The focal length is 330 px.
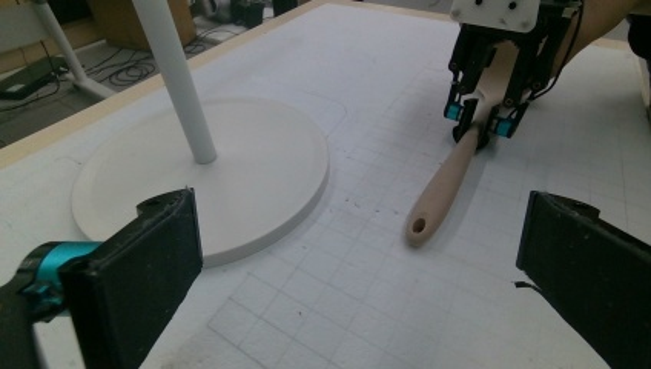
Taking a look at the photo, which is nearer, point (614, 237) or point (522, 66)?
point (614, 237)

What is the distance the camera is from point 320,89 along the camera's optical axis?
0.399 metres

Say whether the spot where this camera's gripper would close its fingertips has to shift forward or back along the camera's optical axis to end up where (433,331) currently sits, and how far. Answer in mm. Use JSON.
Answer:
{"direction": "forward", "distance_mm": 76}

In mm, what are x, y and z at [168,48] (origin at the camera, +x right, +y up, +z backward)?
(-104, 90, -218)

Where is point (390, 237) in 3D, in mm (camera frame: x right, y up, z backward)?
(46, -38, -239)

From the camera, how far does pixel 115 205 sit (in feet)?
0.827

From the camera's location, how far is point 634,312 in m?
0.062

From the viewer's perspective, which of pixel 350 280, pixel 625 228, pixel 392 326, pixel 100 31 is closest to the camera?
pixel 392 326

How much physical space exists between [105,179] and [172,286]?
24.3cm

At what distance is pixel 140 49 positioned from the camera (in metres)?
2.275

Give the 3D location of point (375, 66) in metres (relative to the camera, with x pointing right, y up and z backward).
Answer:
(0.066, 0.157, -0.444)

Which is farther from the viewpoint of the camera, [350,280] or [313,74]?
[313,74]

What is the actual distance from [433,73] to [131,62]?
2.317m

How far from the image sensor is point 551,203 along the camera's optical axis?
82 mm

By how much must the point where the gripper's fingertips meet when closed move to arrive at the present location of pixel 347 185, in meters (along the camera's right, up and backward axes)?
(0.009, 0.007, -0.166)

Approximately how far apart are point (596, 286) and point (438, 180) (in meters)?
0.196

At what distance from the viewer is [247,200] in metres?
0.254

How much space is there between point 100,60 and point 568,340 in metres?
2.712

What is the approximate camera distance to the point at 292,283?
214 mm

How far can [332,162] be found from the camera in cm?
30.2

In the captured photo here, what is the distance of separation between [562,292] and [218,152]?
271mm

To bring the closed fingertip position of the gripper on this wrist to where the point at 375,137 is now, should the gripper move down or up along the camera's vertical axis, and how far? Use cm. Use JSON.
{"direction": "up", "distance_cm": 5.4}

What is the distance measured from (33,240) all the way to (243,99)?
22.0cm

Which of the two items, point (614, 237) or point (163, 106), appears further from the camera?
point (163, 106)

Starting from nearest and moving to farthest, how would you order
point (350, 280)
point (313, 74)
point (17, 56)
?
point (350, 280) → point (313, 74) → point (17, 56)

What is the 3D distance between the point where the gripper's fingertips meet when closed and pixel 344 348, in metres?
0.109

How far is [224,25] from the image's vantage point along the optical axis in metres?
2.563
